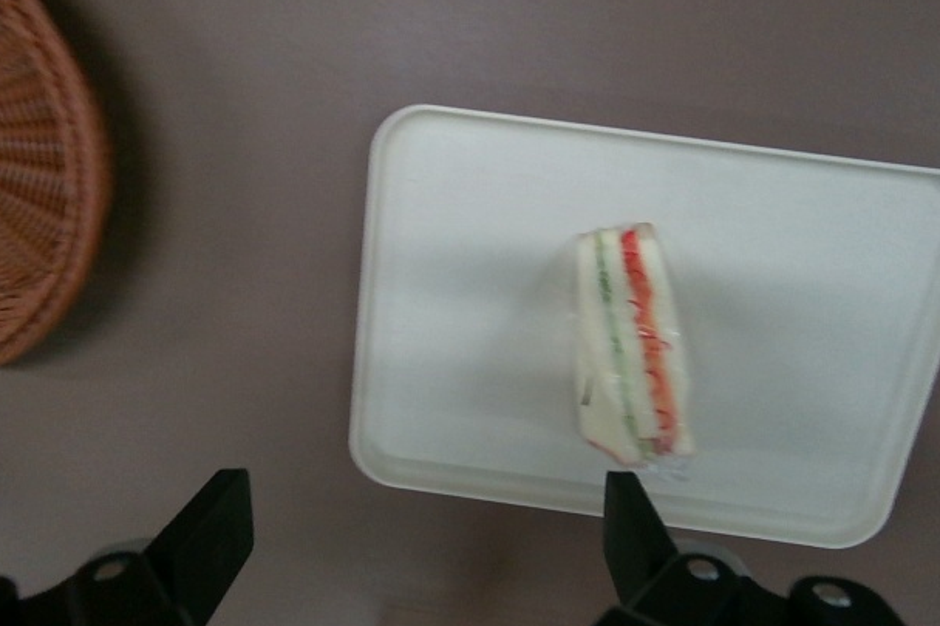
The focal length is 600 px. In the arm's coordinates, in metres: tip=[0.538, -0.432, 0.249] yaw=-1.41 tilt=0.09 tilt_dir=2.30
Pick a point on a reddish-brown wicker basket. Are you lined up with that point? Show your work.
Reddish-brown wicker basket: at (25, 170)
Where the gripper would land: (483, 287)
Offset right in the picture ≈ -0.299 m
Offset up in the picture ≈ 0.079 m
Picture right, in the arm's axes = (cos(yaw), sin(yaw)) = (cos(-1.41), sin(-1.41)) = (0.160, -0.987)
Picture up, in the arm's axes = (-sin(yaw), cos(yaw)) = (0.987, 0.160)
Move = offset right × picture right + offset up × picture up = -0.299 × (0.160, -0.987) + 0.079 × (0.987, 0.160) = (0.030, 0.308) m
Target = tip + move = (0.538, -0.432) + (0.030, 0.308) = (0.568, -0.124) m
Distance to move = √(0.030² + 0.308²) = 0.309 m
Lined up (within 0.02 m)? 0.309 ≥ 0.02, so no
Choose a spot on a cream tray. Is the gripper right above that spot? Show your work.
Cream tray: at (473, 295)
Where the gripper would land: (483, 287)
Offset right in the picture ≈ -0.007 m
Offset up in the picture ≈ -0.006 m
Picture right, in the arm's axes = (cos(yaw), sin(yaw)) = (cos(-1.41), sin(-1.41)) = (0.160, -0.987)
Picture up, in the arm's axes = (-sin(yaw), cos(yaw)) = (0.987, 0.160)
Move = offset right × picture right + offset up × picture up = -0.007 × (0.160, -0.987) + (-0.006) × (0.987, 0.160) = (-0.007, 0.006) m
Target = tip + move = (0.538, -0.432) + (-0.007, 0.006) = (0.531, -0.426) m
Distance to move = √((-0.007)² + 0.006²) = 0.009 m
Lined up (within 0.02 m)? 0.009 < 0.02, so yes
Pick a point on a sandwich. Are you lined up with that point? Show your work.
Sandwich: at (636, 348)
Where the gripper would land: (483, 287)
Offset right in the picture ≈ 0.093 m
Offset up in the picture ≈ -0.026 m
Picture right, in the arm's axes = (cos(yaw), sin(yaw)) = (cos(-1.41), sin(-1.41)) = (0.160, -0.987)
Picture up, in the arm's axes = (-sin(yaw), cos(yaw)) = (0.987, 0.160)
Move = offset right × picture right + offset up × picture up = 0.093 × (0.160, -0.987) + (-0.026) × (0.987, 0.160) = (-0.011, -0.096) m
Target = tip + move = (0.538, -0.432) + (-0.011, -0.096) = (0.527, -0.528) m
Distance to move = √((-0.011)² + (-0.096)²) = 0.097 m
Lined up (within 0.02 m)? 0.097 ≥ 0.02, so no
